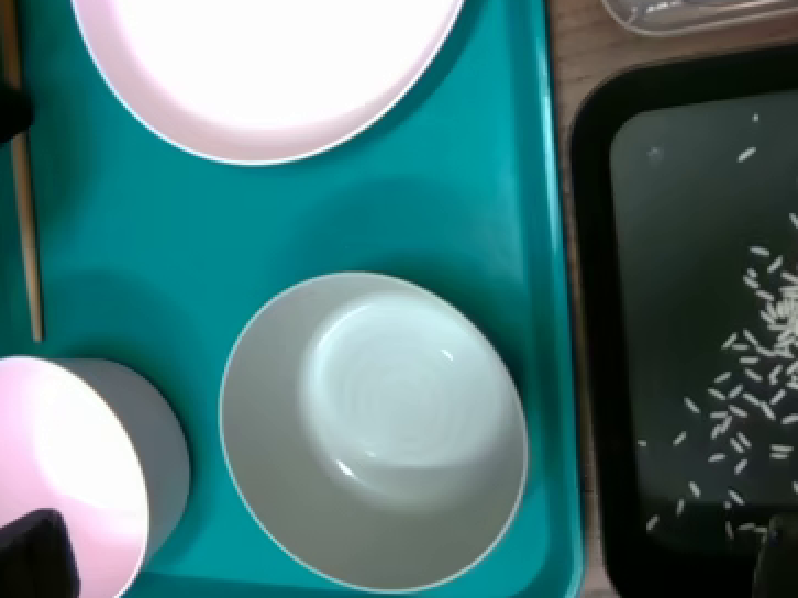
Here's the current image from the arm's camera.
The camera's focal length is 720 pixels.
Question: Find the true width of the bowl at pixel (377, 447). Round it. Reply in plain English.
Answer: A gripper closing on the bowl at pixel (377, 447) needs an opening of about 0.12 metres.

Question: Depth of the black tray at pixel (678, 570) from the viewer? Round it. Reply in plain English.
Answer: The camera depth at the black tray at pixel (678, 570) is 0.27 metres.

